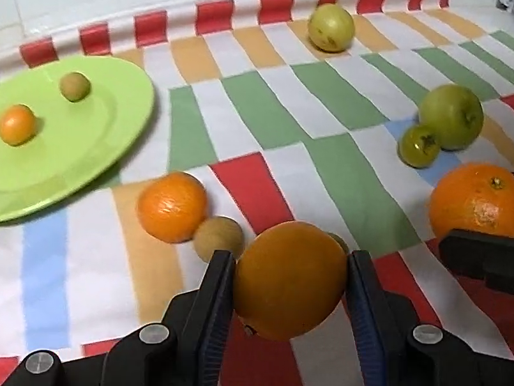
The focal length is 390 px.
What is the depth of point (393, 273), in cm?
20.4
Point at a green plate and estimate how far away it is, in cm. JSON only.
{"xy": [58, 169], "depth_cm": 25.6}
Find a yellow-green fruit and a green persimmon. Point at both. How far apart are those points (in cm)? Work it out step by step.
Yellow-green fruit: pixel (331, 28), depth: about 37.9 cm
Green persimmon: pixel (419, 146), depth: about 25.5 cm
Gap in the image plane: about 13.2 cm
Depth gap = 37.9 - 25.5 = 12.4 cm
Straight-line distance = sqrt(gap in the image plane^2 + depth gap^2) = sqrt(13.2^2 + 12.4^2) = 18.1 cm
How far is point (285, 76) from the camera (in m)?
0.361
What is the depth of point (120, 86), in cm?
32.5
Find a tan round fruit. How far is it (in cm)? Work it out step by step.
Pixel: (218, 237)
Edges: (192, 242), (243, 234)
Size in pixels = sqrt((243 - 192)^2 + (242 - 234)^2) = 52 px
True size: about 2.7 cm
Distance from the camera = focal length * true size / size in pixels = 390 * 2.7 / 52 = 20.2 cm
